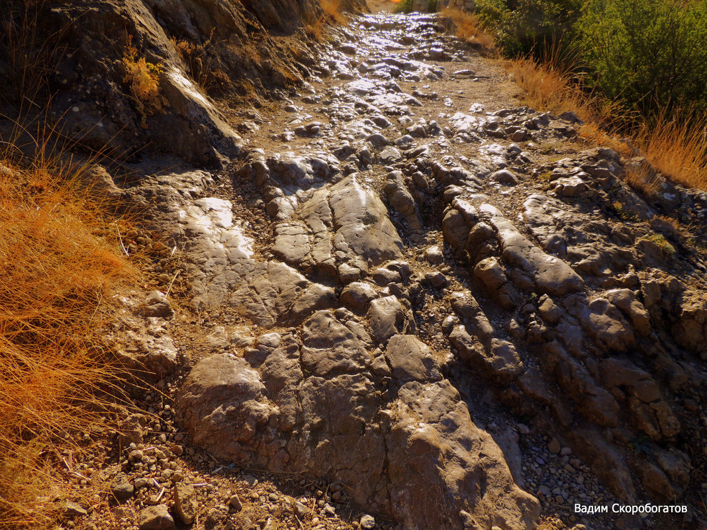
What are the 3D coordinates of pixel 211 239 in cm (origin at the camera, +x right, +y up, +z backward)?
(-120, 22, -300)

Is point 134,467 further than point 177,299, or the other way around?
point 177,299

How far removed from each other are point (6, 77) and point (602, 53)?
709cm

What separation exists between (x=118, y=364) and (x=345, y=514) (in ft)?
5.07

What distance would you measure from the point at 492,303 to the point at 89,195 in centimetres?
329

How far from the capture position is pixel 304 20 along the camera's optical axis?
713 centimetres

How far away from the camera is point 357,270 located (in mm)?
2777

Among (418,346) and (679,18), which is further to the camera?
(679,18)

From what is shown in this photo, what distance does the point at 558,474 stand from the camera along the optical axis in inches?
90.9

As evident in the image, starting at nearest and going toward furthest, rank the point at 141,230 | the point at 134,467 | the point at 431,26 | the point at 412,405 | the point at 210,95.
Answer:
the point at 134,467
the point at 412,405
the point at 141,230
the point at 210,95
the point at 431,26

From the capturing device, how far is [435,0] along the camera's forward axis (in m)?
14.9

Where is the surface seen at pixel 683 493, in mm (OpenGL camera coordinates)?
(2063, -1432, -2223)

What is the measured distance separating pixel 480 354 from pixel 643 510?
129 cm

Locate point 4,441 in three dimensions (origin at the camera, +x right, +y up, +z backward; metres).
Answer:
(-1.61, -0.82, -1.64)

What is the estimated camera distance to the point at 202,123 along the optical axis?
12.2ft

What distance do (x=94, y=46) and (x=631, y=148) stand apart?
220 inches

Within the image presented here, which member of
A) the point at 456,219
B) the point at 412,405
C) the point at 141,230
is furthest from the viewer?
the point at 456,219

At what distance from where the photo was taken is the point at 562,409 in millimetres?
2480

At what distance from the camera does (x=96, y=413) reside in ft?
6.26

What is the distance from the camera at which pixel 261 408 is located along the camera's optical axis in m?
2.11

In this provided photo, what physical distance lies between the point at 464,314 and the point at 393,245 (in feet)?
2.77

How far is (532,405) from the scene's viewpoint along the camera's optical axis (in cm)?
251

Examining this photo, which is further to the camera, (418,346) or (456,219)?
(456,219)
